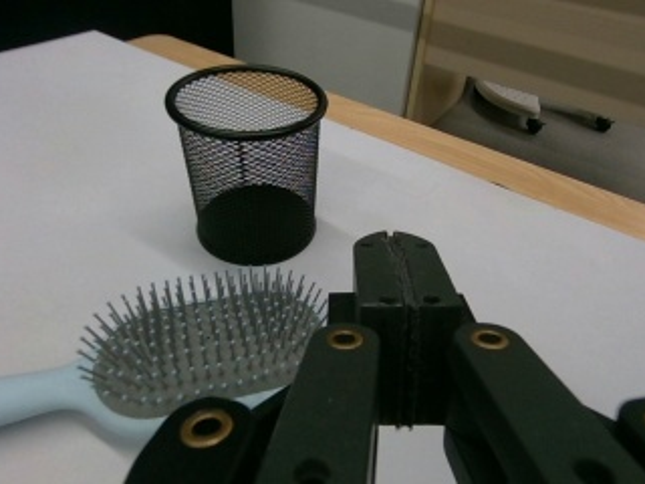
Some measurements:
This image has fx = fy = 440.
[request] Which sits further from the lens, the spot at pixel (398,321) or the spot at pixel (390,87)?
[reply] The spot at pixel (390,87)
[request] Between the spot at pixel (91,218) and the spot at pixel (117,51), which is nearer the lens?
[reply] The spot at pixel (91,218)
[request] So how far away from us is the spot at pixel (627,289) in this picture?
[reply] Approximately 28.2cm
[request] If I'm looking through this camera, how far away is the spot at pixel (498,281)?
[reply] Approximately 28.5cm
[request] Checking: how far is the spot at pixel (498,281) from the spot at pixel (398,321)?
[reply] Approximately 23.5cm
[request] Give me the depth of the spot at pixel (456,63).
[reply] Approximately 135.8cm
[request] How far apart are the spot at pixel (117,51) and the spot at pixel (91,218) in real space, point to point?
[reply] Approximately 32.9cm
